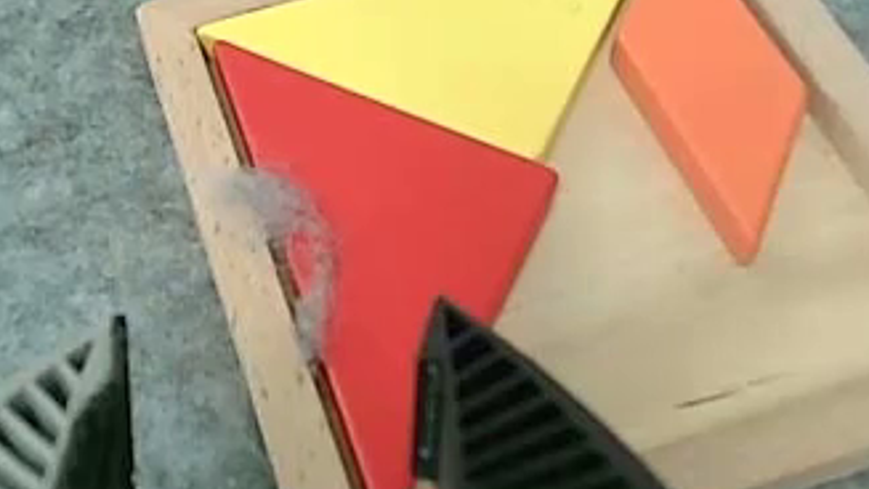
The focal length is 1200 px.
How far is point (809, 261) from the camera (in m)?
0.200
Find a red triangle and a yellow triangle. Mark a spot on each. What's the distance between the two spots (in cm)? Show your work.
Red triangle: pixel (431, 213), depth ≈ 20.2 cm
Yellow triangle: pixel (477, 41), depth ≈ 22.3 cm
Difference in the image plane ≈ 3.3 cm
Depth difference = 22.3 - 20.2 = 2.1 cm
Total distance = √(difference in the image plane² + depth difference²) = √(3.3² + 2.1²) = 3.9 cm
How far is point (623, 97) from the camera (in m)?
0.220
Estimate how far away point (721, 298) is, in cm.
19.7
